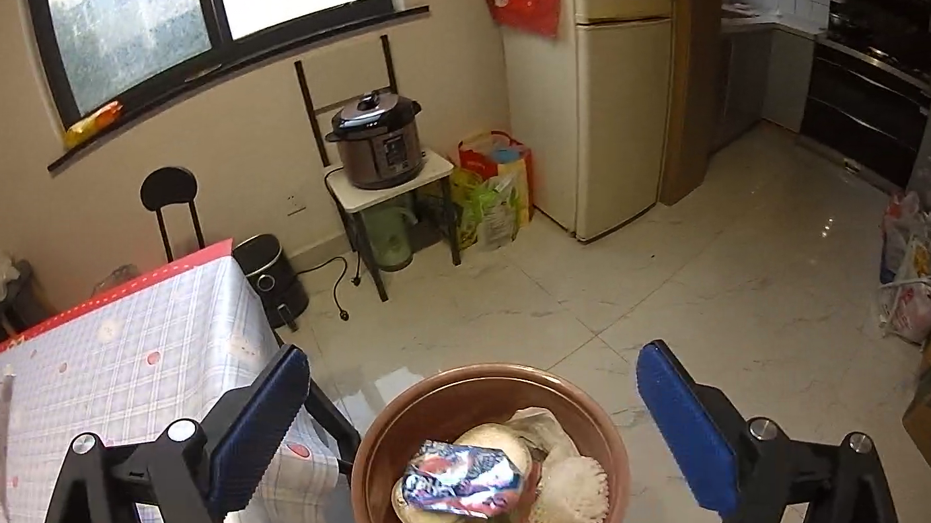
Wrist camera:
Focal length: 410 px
- Does the cooker at (x=374, y=130) measure less than 50 cm from side to side? True or false?
- True.
- If I drew a straight line from the cooker at (x=374, y=130) to the white checked cloth at (x=147, y=360), how long would it be? In cm, please. Tell me briefly.
- It's about 89.6 cm.
- Looking at this photo, is the white checked cloth at (x=147, y=360) or the cooker at (x=374, y=130) farther from where the picture was taken? Tell me briefly.
- The cooker is further.
